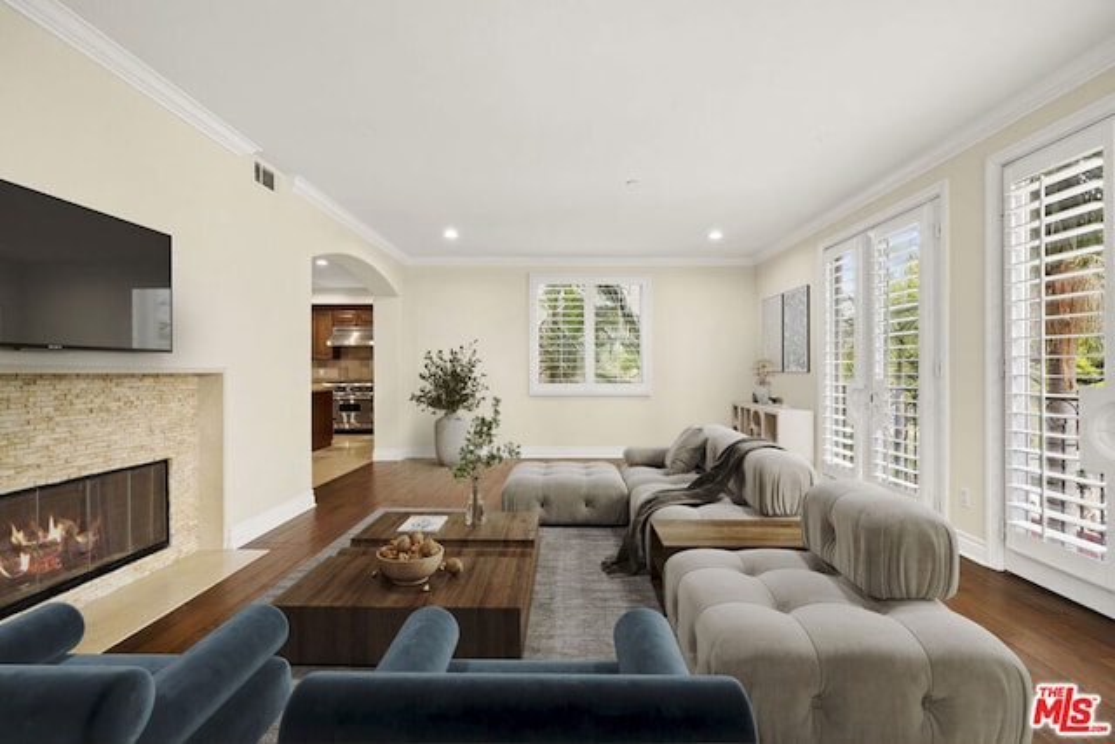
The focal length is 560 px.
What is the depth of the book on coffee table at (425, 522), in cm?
309.0
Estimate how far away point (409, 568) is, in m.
2.244
